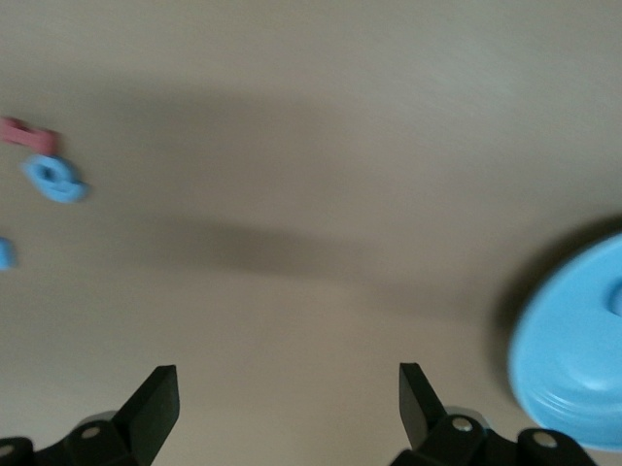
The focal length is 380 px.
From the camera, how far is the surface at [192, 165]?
10.1 inches.

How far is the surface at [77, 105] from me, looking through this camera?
9.6 inches.

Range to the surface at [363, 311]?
11.5 inches.

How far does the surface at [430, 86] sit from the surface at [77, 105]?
9.0 inches.

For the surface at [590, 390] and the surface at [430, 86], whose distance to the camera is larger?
The surface at [590, 390].

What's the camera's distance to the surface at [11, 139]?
9.6 inches.

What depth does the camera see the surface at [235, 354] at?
12.2 inches.

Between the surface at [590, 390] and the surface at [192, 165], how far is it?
14.1 inches.

